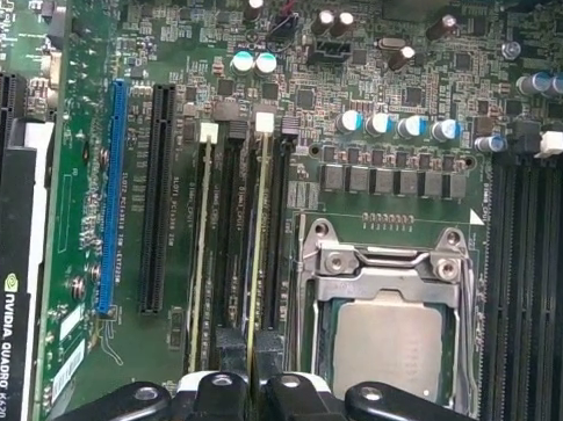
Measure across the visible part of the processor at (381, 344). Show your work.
True size ~ 4.4 cm
Endpoints: (334, 344), (441, 344)
Size in the image = 441 - 334 = 107 px
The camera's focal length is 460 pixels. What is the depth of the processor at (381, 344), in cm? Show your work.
Distance = focal length * true size / size in the image = 460 * 4.4 / 107 = 18.9 cm
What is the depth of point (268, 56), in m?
0.182
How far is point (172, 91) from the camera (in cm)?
18.1
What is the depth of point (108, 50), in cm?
16.0
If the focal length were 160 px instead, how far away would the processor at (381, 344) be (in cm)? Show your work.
Distance = focal length * true size / size in the image = 160 * 4.4 / 107 = 6.6 cm
